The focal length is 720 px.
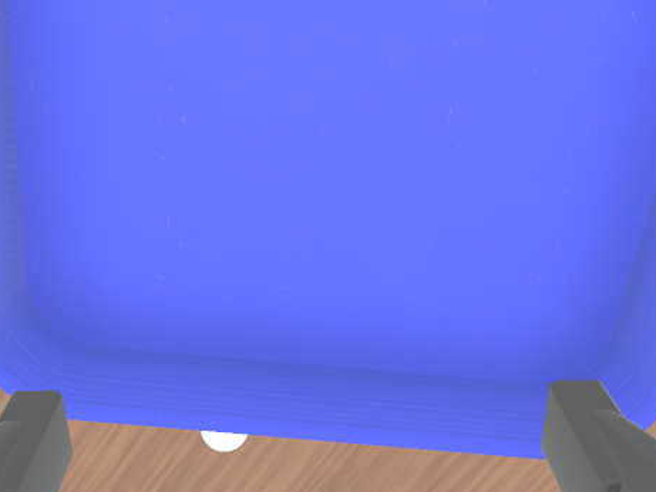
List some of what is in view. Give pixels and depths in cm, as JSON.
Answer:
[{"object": "tray", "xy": [357, 137], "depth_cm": 27.6}]

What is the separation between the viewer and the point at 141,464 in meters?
0.345

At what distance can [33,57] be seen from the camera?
0.849 feet

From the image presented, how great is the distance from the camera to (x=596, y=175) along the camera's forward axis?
287 millimetres

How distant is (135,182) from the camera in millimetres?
281

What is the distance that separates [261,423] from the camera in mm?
279

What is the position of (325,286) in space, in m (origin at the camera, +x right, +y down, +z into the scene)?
(-0.002, 0.017, 0.304)

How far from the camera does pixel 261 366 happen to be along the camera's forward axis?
0.314 metres

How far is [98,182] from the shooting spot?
281mm

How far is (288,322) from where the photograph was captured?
310 millimetres
